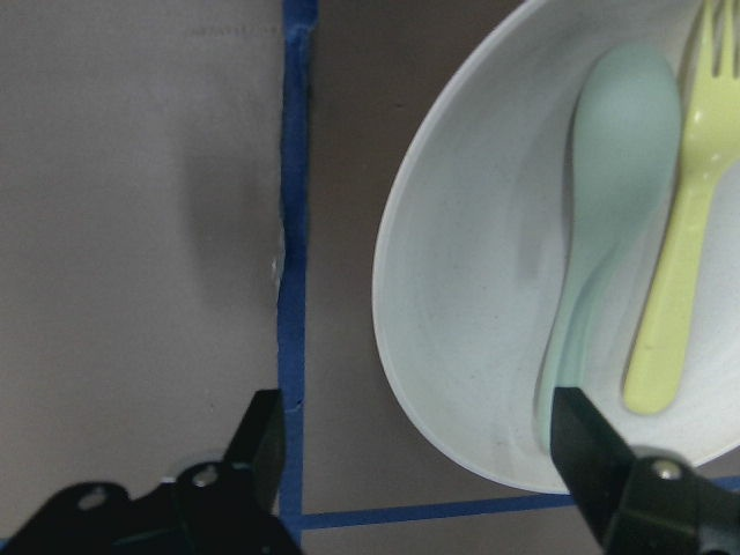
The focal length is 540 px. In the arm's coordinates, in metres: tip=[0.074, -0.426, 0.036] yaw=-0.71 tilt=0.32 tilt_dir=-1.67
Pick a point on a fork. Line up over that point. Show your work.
Fork: pixel (710, 145)
Spot straight below the gripper: (403, 364)
Error right in the image ≈ 0.103 m
Error up in the image ≈ 0.064 m
Image right, in the arm's axes = (cos(yaw), sin(yaw)) = (cos(-0.71), sin(-0.71)) = (0.758, -0.652)
Image up, in the arm's axes = (-sin(yaw), cos(yaw)) = (0.652, 0.758)
Move = error right × image right + error up × image up = 0.103 × (0.758, -0.652) + 0.064 × (0.652, 0.758) = (0.120, -0.019) m
Goal = tip + move = (0.074, -0.426) + (0.120, -0.019) = (0.194, -0.445) m
Distance to move = √(0.120² + (-0.019)²) = 0.121 m
Lined up before moving (within 0.02 m)? 0.121 ≥ 0.02, so no
